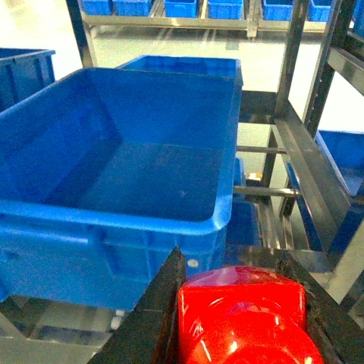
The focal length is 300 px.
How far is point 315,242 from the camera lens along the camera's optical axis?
51.9 cm

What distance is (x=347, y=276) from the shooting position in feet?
1.355

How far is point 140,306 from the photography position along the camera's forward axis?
70mm

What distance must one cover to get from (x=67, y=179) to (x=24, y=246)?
331mm

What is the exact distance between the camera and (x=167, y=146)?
2.258 ft

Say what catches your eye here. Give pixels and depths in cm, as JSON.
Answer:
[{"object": "red block", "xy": [243, 318], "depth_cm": 6.4}, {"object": "large dark blue crate", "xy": [107, 166], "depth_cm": 62.8}]

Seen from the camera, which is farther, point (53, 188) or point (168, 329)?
point (53, 188)

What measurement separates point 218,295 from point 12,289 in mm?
361

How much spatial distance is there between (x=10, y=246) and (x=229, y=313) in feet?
0.865

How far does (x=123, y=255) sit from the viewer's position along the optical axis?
277mm

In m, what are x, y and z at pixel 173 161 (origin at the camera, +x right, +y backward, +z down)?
(-0.016, -0.638, -0.042)

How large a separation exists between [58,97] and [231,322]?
0.559 meters

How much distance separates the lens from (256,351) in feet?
0.191

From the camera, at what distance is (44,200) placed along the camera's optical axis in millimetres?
532

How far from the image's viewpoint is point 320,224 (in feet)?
1.694

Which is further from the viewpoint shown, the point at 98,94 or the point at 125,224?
the point at 98,94

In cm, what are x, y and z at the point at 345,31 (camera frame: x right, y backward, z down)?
(45.3, -81.8, -41.9)
